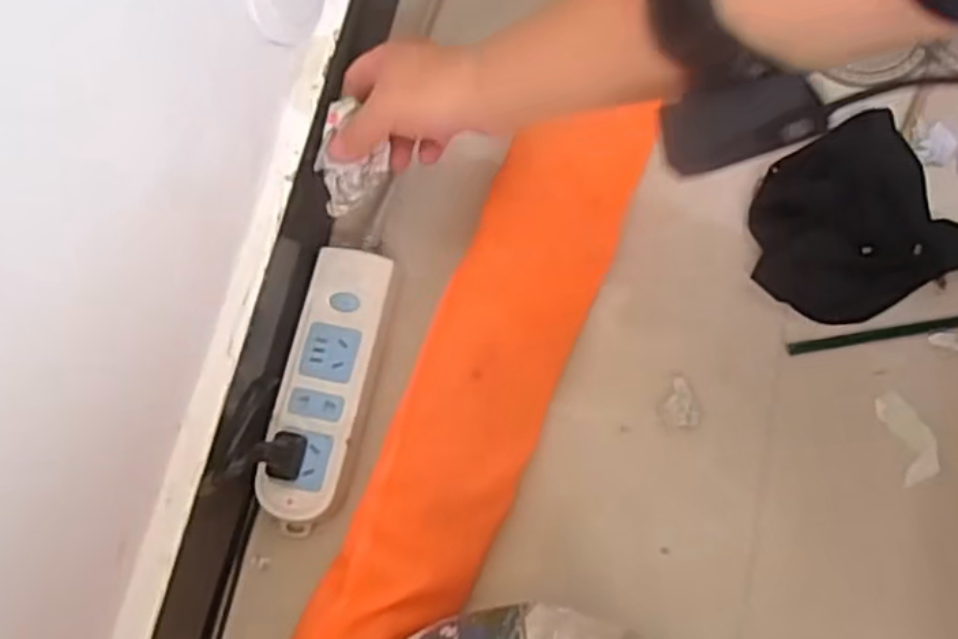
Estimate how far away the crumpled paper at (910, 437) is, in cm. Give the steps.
Edge pixels: (891, 392), (927, 480)
True size ≈ 5.8 cm
Size in the image = √((927 − 891)² + (480 − 392)²) = 95 px
Focal length ≈ 850 px
Depth = focal length × true size / size in the image = 850 × 5.8 / 95 = 51.9 cm
